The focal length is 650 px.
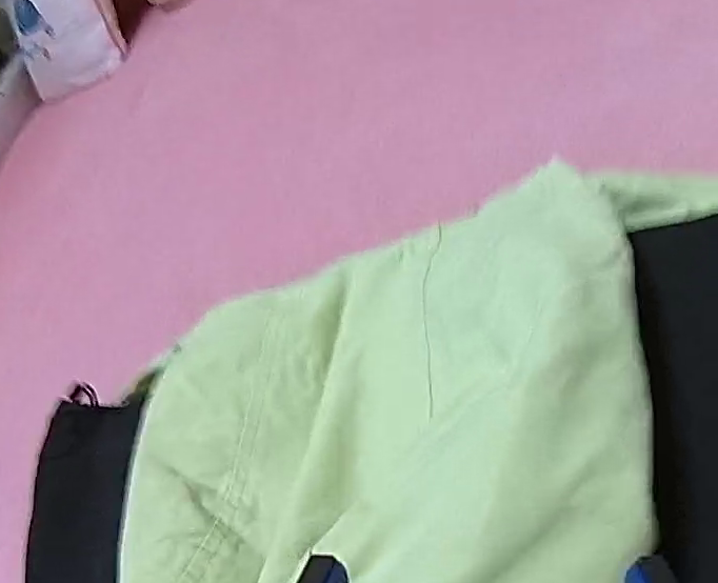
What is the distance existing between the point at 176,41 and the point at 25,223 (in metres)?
0.356

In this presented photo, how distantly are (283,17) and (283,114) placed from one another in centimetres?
25.3

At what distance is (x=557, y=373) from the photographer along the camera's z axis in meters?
0.202

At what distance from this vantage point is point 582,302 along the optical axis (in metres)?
0.217

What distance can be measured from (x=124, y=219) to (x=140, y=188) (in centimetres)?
4.1

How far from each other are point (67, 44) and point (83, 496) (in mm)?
1015

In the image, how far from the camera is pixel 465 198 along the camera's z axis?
0.363 m

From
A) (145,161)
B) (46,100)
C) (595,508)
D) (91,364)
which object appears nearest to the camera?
(595,508)

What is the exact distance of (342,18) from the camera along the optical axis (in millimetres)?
641

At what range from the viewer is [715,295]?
222mm

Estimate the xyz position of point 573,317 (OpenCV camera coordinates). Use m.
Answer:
(0.073, 0.008, 0.213)

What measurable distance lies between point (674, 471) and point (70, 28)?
1.245 metres

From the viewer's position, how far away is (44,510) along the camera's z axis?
0.396 metres

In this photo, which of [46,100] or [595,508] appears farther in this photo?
[46,100]

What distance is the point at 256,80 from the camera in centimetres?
65.3

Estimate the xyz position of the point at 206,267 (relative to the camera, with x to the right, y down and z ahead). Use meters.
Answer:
(-0.115, -0.020, 0.479)

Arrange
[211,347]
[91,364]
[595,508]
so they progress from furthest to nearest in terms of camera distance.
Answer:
1. [91,364]
2. [211,347]
3. [595,508]

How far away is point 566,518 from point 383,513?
5.9 cm

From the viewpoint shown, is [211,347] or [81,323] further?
[81,323]

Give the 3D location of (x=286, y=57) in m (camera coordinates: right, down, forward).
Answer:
(-0.083, -0.246, 0.647)

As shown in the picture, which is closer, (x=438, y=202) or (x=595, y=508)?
(x=595, y=508)

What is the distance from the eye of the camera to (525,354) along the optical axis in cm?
21.2

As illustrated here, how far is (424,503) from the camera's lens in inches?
7.55
